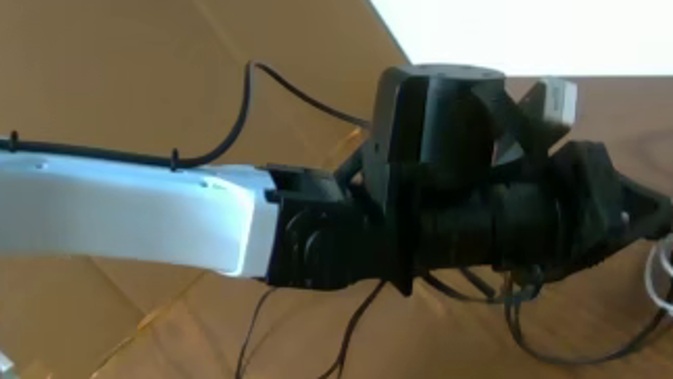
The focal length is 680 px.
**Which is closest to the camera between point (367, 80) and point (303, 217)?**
point (303, 217)

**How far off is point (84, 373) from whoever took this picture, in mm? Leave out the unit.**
1019

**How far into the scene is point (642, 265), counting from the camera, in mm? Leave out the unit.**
569

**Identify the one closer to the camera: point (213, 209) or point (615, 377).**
point (213, 209)

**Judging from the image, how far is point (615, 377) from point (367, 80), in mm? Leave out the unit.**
720

